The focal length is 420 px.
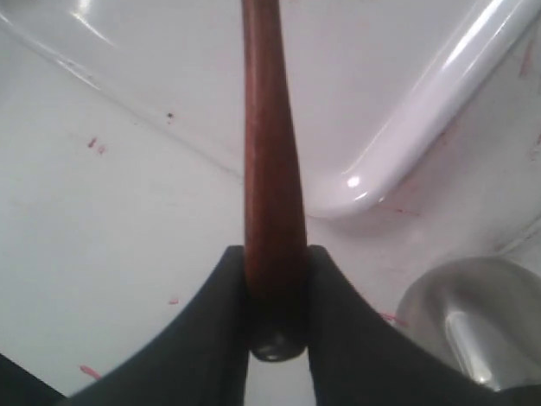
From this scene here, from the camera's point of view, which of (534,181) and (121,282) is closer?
(534,181)

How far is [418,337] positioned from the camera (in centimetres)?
19.4

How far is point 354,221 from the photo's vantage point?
0.625ft

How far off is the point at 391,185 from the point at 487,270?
55mm

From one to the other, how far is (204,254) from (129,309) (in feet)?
0.180

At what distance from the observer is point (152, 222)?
0.203m

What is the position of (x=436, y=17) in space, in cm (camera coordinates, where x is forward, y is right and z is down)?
(15.6, 6.1, -6.9)

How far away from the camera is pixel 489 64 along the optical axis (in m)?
0.159

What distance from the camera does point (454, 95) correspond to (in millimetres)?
163

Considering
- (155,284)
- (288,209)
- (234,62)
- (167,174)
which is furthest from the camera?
(155,284)

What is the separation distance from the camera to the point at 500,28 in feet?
0.506

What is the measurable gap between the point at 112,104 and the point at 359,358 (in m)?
0.155

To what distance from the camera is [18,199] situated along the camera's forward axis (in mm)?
207

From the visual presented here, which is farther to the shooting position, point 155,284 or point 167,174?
point 155,284

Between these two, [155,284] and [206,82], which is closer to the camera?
[206,82]

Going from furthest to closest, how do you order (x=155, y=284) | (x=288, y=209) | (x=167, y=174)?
(x=155, y=284) → (x=167, y=174) → (x=288, y=209)

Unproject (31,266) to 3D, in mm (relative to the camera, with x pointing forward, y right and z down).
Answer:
(222, -122, 32)

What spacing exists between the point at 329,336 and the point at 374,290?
13.2 centimetres

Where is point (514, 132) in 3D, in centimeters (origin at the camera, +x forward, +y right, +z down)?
(16.8, 9.6, -2.8)

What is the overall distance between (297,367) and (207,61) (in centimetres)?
15.8

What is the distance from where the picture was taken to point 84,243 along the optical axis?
0.212m

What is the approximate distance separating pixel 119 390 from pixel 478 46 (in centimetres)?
16.0

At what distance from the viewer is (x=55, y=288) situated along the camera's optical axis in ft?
0.739
